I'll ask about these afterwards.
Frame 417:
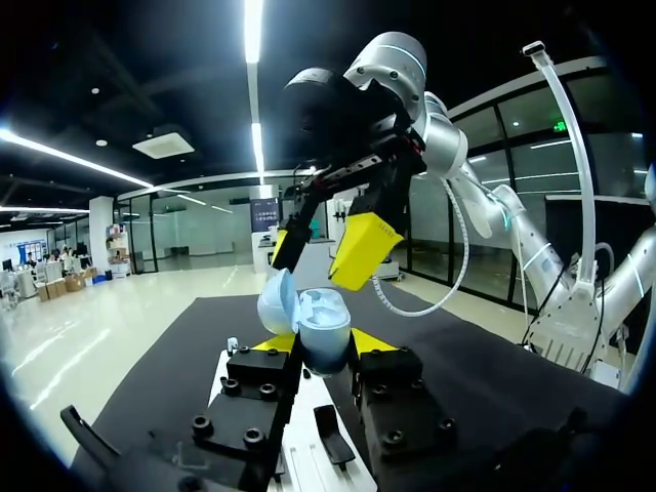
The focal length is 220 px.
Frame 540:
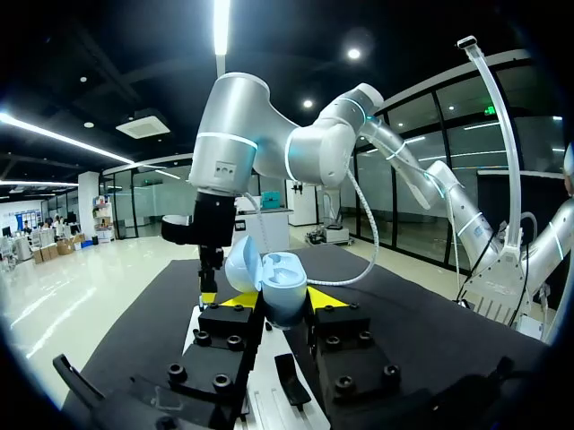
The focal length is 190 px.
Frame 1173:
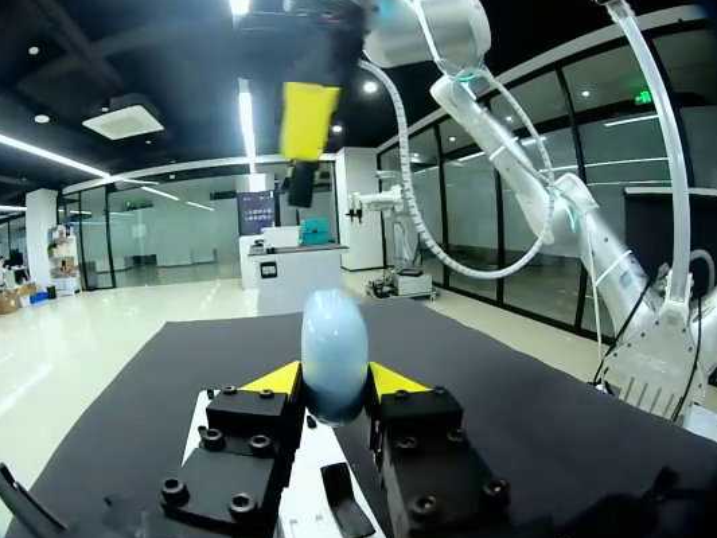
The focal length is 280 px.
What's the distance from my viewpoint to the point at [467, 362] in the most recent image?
Looks like 40.7 centimetres.
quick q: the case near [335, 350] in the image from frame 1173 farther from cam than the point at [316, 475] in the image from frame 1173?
no
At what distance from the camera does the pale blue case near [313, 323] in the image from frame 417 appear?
9.9 centimetres from the camera.
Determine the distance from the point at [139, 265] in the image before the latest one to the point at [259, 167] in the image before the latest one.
307.3 centimetres or so.
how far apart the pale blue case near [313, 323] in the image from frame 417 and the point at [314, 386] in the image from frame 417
Somewhere around 20.7 centimetres.
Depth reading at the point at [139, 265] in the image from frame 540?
I'd estimate 218.4 centimetres.
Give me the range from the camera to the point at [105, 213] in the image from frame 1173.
Around 389.6 centimetres.
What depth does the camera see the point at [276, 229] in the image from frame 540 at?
261.9 centimetres, roughly.
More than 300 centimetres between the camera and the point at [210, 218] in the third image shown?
yes
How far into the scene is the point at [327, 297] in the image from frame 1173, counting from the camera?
Roughly 10.8 centimetres from the viewpoint.
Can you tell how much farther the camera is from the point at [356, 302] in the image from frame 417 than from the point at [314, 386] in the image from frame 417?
Depth difference is 33.3 centimetres.
